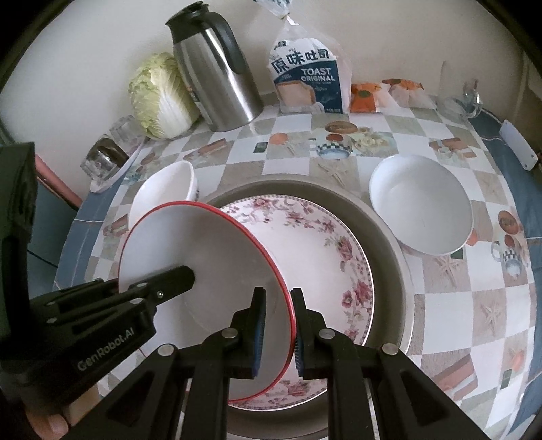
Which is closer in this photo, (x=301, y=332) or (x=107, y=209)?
(x=301, y=332)

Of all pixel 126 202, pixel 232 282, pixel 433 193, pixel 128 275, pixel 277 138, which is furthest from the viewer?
pixel 126 202

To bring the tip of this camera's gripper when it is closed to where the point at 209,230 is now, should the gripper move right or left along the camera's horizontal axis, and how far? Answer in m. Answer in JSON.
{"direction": "left", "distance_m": 0.044}

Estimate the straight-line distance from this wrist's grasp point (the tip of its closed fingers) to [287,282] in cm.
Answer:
5.3

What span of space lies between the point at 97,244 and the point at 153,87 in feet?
1.14

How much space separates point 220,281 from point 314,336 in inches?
3.64

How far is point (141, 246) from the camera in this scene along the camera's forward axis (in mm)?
117

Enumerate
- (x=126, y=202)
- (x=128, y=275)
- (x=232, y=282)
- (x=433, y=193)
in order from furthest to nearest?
1. (x=126, y=202)
2. (x=433, y=193)
3. (x=232, y=282)
4. (x=128, y=275)

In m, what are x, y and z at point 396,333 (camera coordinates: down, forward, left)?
(0.064, 0.112, -0.082)

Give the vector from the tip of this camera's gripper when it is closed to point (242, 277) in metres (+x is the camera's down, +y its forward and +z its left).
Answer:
(-0.009, 0.016, 0.024)

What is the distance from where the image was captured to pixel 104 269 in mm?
294

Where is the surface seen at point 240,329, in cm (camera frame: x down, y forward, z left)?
(3.9, 8.3, 1.5)

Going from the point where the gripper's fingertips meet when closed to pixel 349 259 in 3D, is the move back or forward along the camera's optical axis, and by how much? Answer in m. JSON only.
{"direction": "forward", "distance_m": 0.026}

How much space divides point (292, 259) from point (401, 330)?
4.42 inches

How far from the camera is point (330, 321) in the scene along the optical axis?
15.3 centimetres

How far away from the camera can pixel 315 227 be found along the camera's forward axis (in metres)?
0.18

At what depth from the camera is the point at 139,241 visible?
0.12 m

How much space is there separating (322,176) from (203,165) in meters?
0.21

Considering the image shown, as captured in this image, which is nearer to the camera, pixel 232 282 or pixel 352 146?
pixel 232 282

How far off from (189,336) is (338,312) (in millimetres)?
118

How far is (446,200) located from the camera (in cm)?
16.0

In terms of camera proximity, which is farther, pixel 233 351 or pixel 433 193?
pixel 433 193

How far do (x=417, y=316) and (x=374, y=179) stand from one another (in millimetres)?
140

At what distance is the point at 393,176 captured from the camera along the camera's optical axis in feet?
0.61

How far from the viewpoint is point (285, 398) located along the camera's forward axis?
0.11m

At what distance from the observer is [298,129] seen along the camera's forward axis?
31.0 cm

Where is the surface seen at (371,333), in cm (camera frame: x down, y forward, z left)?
(6.5, 12.2, -6.7)
